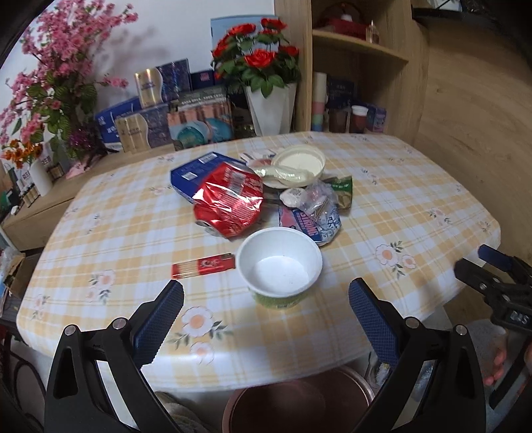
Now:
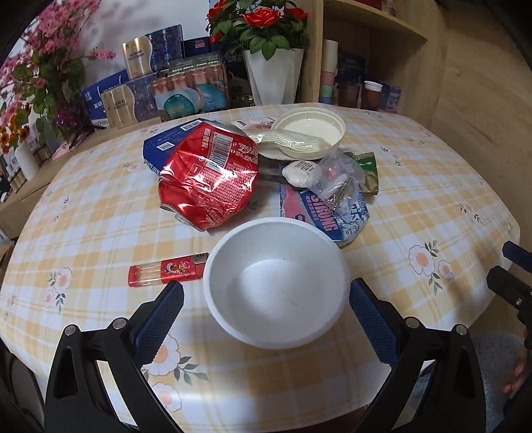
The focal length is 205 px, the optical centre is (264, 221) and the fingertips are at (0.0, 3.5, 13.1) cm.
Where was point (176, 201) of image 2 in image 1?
[209, 218]
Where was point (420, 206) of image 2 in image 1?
[390, 215]
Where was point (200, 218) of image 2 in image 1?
[226, 230]
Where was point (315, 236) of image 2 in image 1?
[304, 240]
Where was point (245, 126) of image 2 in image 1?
[252, 161]
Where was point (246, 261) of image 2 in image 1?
[257, 254]
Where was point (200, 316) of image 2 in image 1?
[227, 294]
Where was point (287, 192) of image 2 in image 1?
[283, 210]
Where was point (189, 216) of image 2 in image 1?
[219, 228]
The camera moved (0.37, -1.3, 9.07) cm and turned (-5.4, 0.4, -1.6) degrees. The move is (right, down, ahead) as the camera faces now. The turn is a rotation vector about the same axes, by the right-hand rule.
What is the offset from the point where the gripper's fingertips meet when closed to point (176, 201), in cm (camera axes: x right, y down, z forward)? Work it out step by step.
Same point in image 1: (209, 218)
Lens distortion: too large to triangulate
Depth by eye ≈ 16.5 cm
Right of the camera ≈ -7.6 cm
Down from the camera ≈ -1.7 cm
From the fingertips = (right, down, depth) - fingertips = (-7.6, -1.7, 16.5) - (0.0, 3.5, 13.1) = (-7.6, -5.2, 3.4) cm
Between the fingers? no
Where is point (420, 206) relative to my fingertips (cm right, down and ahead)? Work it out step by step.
Same point in image 1: (390, 215)
Lens distortion: too large to triangulate
Depth by eye ≈ 22.7 cm
Right of the camera ≈ 22.0 cm
Down from the camera ≈ -2.1 cm
From the fingertips = (right, down, depth) - fingertips = (22.0, -2.1, 22.7) - (0.0, 3.5, 13.1) = (22.0, -5.6, 9.6) cm
Between the fingers? no
